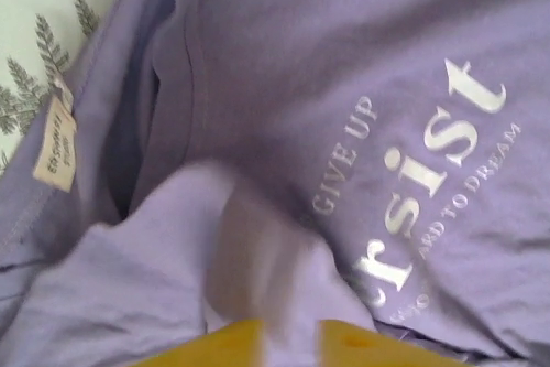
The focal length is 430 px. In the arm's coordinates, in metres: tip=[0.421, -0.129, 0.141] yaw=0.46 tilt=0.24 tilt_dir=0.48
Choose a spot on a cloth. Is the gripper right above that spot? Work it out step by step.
Cloth: at (397, 75)
Where the gripper would land: (228, 145)
Error right in the image ≈ 0.083 m
Error up in the image ≈ 0.027 m
Image right, in the arm's axes = (cos(yaw), sin(yaw)) = (cos(0.46), sin(0.46)) = (0.896, 0.444)
Image up, in the arm's axes = (-sin(yaw), cos(yaw)) = (-0.444, 0.896)
Move = error right * image right + error up * image up = 0.083 * (0.896, 0.444) + 0.027 * (-0.444, 0.896) = (0.062, 0.061) m
New position = tip + move = (0.421, -0.129) + (0.062, 0.061) = (0.483, -0.068) m
Distance to move = sqrt(0.062^2 + 0.061^2) = 0.087 m
Lined up (within 0.02 m)? 0.087 >= 0.02, so no
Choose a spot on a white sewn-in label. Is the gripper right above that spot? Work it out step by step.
White sewn-in label: at (55, 169)
Where the gripper would land: (228, 145)
Error right in the image ≈ -0.077 m
Error up in the image ≈ -0.003 m
Image right, in the arm's axes = (cos(yaw), sin(yaw)) = (cos(0.46), sin(0.46)) = (0.896, 0.444)
Image up, in the arm's axes = (-sin(yaw), cos(yaw)) = (-0.444, 0.896)
Move = error right * image right + error up * image up = -0.077 * (0.896, 0.444) + (-0.003) * (-0.444, 0.896) = (-0.068, -0.037) m
New position = tip + move = (0.421, -0.129) + (-0.068, -0.037) = (0.353, -0.166) m
Distance to move = sqrt((-0.068)^2 + (-0.037)^2) = 0.077 m
Lined up (within 0.02 m)? 0.077 >= 0.02, so no
